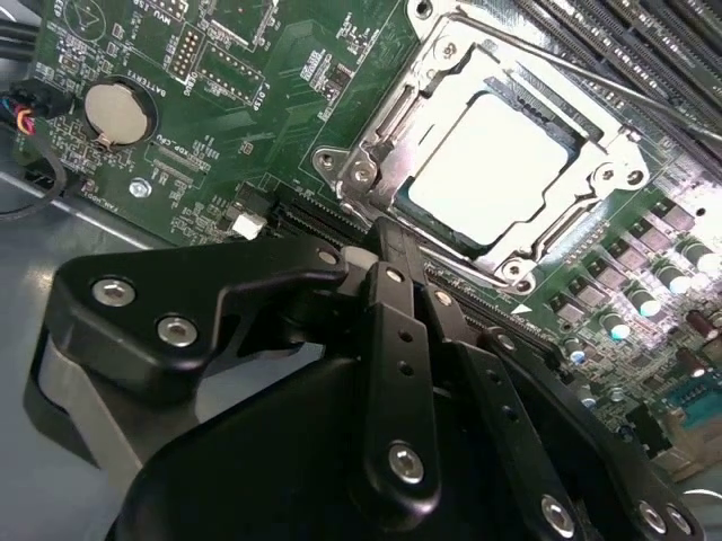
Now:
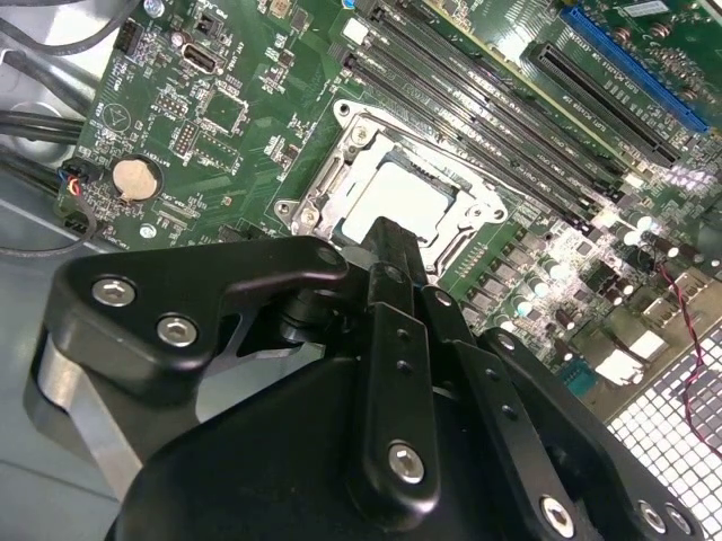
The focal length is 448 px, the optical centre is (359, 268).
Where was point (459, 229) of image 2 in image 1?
[576, 197]
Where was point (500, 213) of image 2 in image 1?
[636, 176]
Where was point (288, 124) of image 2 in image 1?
[337, 32]
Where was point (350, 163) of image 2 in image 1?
[428, 95]
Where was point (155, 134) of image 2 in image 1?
[142, 46]
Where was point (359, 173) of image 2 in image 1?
[440, 110]
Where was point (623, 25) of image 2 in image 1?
out of view
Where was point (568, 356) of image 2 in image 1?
[699, 370]
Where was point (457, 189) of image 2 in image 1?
[582, 139]
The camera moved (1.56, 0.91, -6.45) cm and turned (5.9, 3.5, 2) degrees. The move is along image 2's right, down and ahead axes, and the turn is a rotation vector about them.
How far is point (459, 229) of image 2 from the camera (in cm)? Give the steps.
Same point in image 1: (576, 197)
Lens distortion: small
Without the rotation = (576, 197) rotated by (-5.9, -3.5, -2) degrees = (539, 238)
Disparity in x = 539 − 459 = 80 px
Pixels from centre = 539 − 359 = 180 px
Depth = (focal length × move right − pixels from centre × move ahead) ÷ disparity = (448 × 1.56 − 180 × (-6.45)) ÷ 80 = (698.88 − (-1161)) ÷ 80 = 1859.88 ÷ 80 = 23.2 cm
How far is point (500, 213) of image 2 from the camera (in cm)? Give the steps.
Same point in image 1: (636, 176)
Lens distortion: small
Without the rotation = (636, 176) rotated by (-5.9, -3.5, -2) degrees = (593, 217)
Disparity in x = 593 − 500 = 93 px
Pixels from centre = 593 − 359 = 234 px
Depth = (focal length × move right − pixels from centre × move ahead) ÷ disparity = (448 × 1.56 − 234 × (-6.45)) ÷ 93 = (698.88 − (-1509.3)) ÷ 93 = 2208.18 ÷ 93 = 23.7 cm
